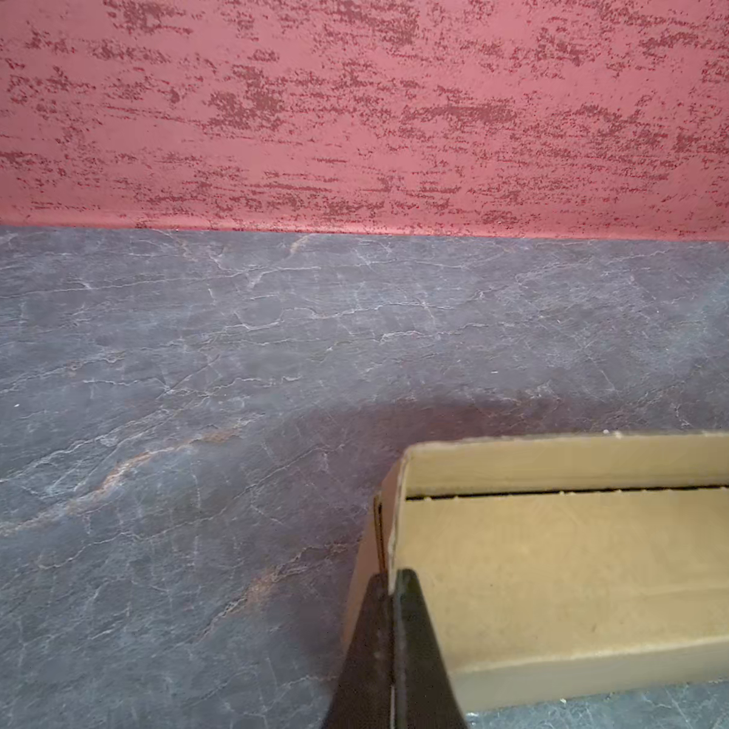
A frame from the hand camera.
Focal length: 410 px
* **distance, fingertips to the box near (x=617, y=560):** 0.064m.
